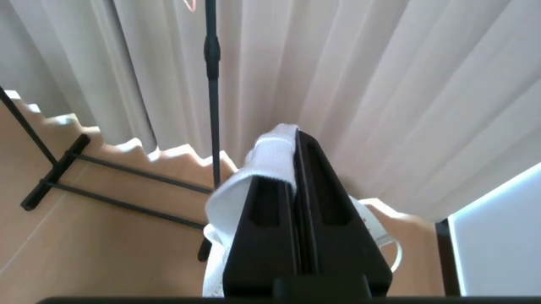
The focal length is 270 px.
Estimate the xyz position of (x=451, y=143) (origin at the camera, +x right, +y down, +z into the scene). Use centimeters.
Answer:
(61.2, -2.7, 91.6)

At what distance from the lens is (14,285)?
95.8 centimetres

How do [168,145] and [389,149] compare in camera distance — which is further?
[168,145]

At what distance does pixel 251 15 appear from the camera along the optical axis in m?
0.722

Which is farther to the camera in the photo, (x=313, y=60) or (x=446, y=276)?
(x=446, y=276)

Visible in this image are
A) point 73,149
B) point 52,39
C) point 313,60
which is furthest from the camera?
point 73,149

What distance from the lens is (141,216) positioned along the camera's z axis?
3.828 ft

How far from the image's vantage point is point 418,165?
1.037m

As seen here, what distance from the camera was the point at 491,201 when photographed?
41.78 inches

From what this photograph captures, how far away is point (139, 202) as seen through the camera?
1203 mm

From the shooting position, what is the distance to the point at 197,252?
111.0 cm

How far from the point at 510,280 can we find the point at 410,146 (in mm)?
535

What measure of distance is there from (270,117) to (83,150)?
944 millimetres

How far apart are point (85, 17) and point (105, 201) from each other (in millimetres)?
723

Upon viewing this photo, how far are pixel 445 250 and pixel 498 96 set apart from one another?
30.55 inches

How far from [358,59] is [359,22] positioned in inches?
4.24

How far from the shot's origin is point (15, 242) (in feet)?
3.409

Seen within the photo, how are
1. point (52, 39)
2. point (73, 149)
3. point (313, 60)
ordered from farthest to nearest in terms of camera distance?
point (73, 149), point (52, 39), point (313, 60)

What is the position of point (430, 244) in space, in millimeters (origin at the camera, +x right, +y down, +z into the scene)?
(757, 437, 1280)

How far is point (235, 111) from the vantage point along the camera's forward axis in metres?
1.021

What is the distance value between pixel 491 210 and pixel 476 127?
1.375 ft

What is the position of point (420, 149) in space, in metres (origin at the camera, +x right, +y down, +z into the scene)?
(0.538, -0.005, 0.974)

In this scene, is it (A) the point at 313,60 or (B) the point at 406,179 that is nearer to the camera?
(A) the point at 313,60
